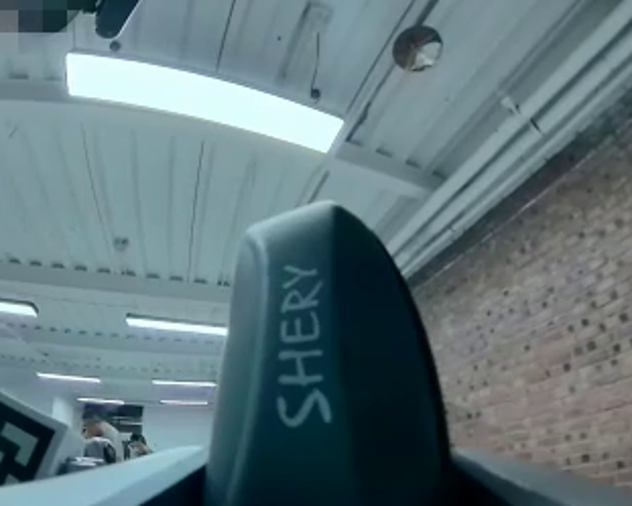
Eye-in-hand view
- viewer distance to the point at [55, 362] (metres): 3.99
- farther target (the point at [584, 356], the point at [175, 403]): point at [175, 403]
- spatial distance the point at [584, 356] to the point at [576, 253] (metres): 0.53
